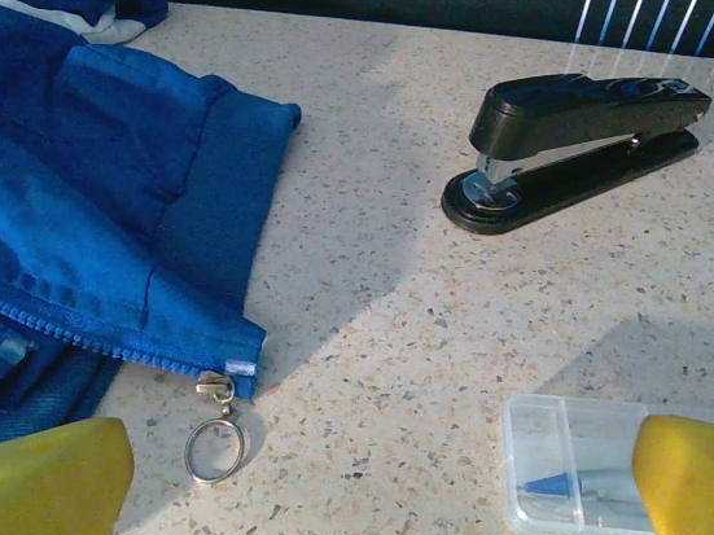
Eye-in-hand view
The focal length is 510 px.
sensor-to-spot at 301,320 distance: 209 millimeters.
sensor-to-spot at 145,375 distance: 194 millimeters.
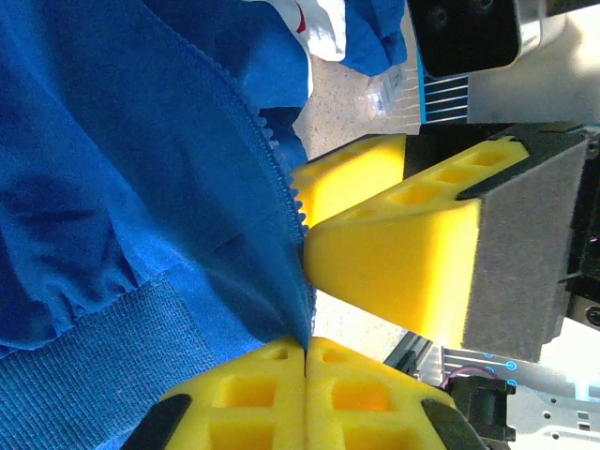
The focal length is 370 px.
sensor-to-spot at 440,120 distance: 723 millimeters.
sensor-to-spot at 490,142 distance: 104 millimeters.
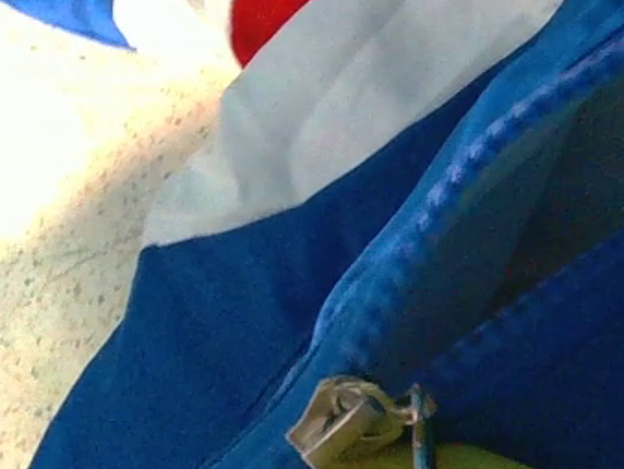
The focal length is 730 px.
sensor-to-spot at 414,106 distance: 183 millimeters.
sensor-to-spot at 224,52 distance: 238 millimeters.
